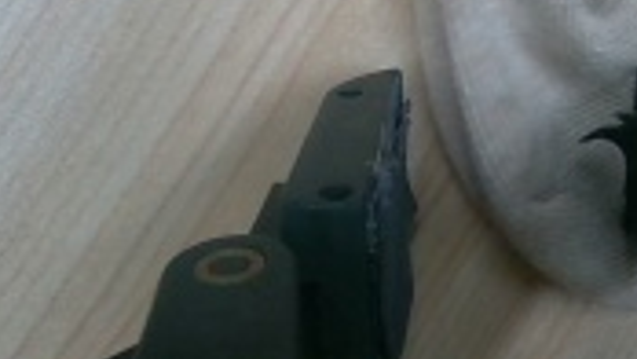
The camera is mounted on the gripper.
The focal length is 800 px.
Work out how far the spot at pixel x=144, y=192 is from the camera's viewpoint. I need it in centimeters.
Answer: The distance between the lens and the spot at pixel x=144, y=192 is 10.8 centimeters.
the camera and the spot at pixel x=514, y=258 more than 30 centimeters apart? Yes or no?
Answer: No.
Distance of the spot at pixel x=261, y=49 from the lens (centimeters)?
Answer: The spot at pixel x=261, y=49 has a depth from the camera of 10.6 centimeters.
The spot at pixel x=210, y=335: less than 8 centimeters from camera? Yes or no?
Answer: Yes.
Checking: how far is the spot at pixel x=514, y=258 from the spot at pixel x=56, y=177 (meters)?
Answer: The real-world distance between the spot at pixel x=514, y=258 and the spot at pixel x=56, y=177 is approximately 0.061 meters.
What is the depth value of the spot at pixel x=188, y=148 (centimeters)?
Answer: The spot at pixel x=188, y=148 sits 10.7 centimeters from the camera.
